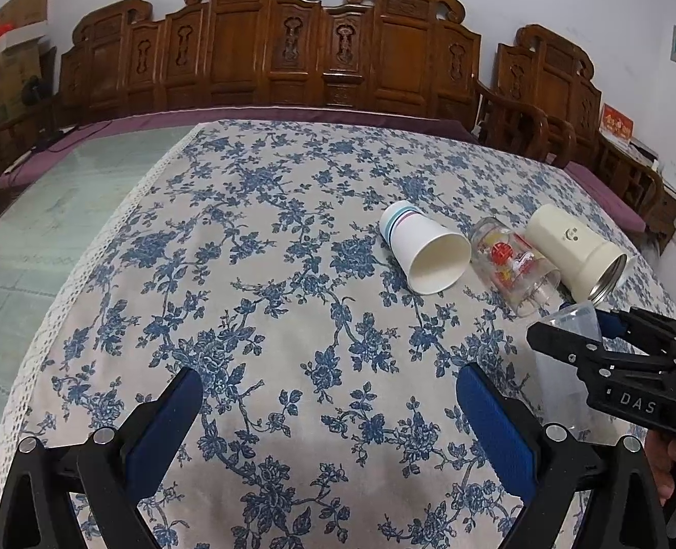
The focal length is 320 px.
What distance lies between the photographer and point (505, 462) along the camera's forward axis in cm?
6.9

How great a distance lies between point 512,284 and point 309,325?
0.659 feet

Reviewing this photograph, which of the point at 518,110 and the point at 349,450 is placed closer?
the point at 349,450

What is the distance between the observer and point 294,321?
264 millimetres

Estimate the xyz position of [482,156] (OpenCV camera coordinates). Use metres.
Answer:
(0.331, -0.271, 0.633)

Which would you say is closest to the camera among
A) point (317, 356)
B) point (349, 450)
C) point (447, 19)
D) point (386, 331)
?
point (349, 450)

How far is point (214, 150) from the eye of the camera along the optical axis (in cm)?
50.9

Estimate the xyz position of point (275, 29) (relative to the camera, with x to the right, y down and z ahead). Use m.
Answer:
(-0.252, -1.024, 1.005)

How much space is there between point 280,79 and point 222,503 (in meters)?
1.370

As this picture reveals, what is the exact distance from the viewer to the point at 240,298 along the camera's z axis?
0.275 metres

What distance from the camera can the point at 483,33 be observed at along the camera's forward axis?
1.013 meters

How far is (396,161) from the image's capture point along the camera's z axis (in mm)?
530

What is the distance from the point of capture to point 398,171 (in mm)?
501

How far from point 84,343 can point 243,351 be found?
15.8 centimetres

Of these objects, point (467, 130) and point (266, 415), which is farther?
point (467, 130)

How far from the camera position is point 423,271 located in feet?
0.970

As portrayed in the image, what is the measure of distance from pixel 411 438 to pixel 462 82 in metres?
1.425

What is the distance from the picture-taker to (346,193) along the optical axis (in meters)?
0.427

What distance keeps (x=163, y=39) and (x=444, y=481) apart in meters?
1.684

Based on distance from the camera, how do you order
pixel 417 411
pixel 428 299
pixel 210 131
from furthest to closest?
pixel 210 131
pixel 428 299
pixel 417 411

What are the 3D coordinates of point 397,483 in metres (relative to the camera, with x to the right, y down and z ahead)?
(0.040, 0.139, 0.174)

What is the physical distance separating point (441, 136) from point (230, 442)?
1.161 meters

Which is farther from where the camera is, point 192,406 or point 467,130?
point 467,130
